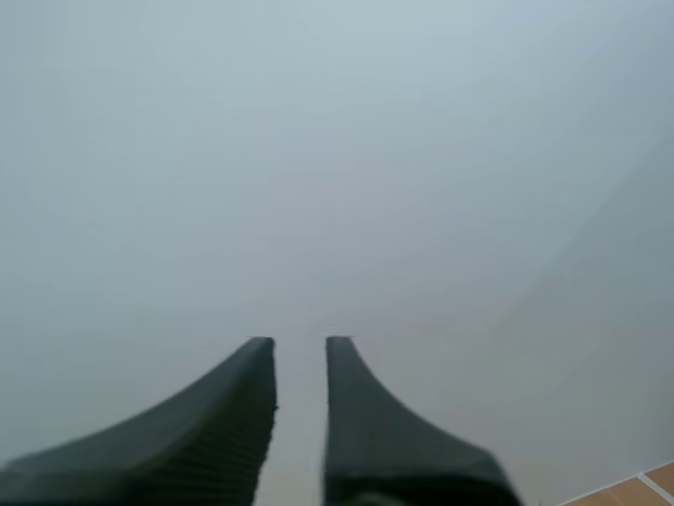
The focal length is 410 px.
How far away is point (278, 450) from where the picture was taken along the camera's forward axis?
45.9cm

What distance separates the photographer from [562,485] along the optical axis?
1.831 feet

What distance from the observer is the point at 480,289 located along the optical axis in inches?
18.53

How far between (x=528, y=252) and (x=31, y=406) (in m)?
0.54

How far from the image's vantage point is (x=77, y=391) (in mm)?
398

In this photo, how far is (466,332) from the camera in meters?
0.48

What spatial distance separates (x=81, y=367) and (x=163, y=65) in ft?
0.97

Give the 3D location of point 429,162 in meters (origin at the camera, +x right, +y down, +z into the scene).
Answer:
(0.088, -0.093, 0.429)

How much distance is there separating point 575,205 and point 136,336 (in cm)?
49.9

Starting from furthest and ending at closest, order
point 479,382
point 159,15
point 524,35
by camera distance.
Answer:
point 479,382, point 524,35, point 159,15

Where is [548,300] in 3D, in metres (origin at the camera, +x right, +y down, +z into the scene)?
(0.246, 0.059, 0.493)

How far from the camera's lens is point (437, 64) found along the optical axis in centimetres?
41.3

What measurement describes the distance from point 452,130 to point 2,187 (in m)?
0.42

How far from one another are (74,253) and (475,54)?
437 millimetres

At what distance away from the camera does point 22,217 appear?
359 millimetres

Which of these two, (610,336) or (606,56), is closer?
(606,56)

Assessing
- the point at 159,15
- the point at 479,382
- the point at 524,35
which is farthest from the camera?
the point at 479,382

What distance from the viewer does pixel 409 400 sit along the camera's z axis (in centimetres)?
48.1

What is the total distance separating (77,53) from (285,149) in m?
0.19

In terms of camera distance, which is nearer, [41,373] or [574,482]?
[41,373]

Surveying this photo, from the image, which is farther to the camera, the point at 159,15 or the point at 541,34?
the point at 541,34

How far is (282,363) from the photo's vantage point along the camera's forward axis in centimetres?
43.8

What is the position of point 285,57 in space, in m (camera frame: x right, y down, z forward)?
(-0.055, -0.183, 0.384)
